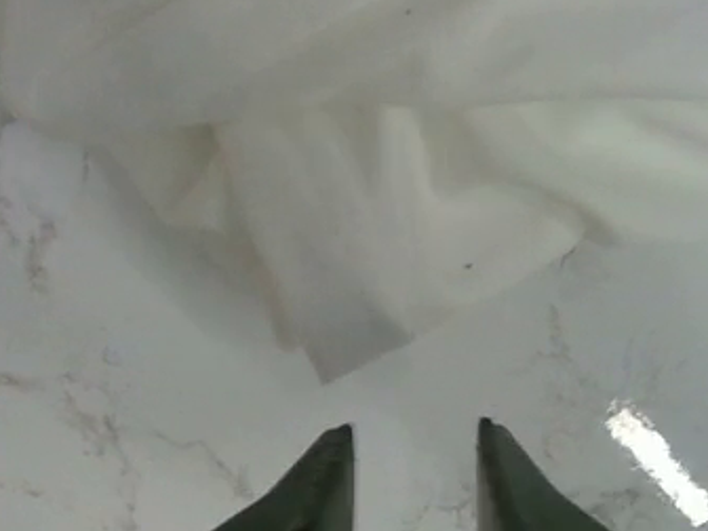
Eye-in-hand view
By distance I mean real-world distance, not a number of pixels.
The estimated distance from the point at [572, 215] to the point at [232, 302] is 7.5 centimetres.
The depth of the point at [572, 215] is 15.1 centimetres.
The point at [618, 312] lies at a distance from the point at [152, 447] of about 11.3 centimetres.
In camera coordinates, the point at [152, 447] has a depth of 19.8 centimetres.
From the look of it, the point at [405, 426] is 19.5 centimetres from the camera.
